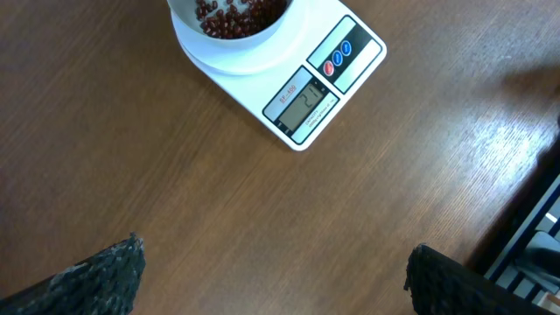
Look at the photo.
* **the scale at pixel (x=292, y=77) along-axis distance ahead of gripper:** 24 cm
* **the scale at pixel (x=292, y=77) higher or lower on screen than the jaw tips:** higher
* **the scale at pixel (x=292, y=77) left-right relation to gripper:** right
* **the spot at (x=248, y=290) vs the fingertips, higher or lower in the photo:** lower
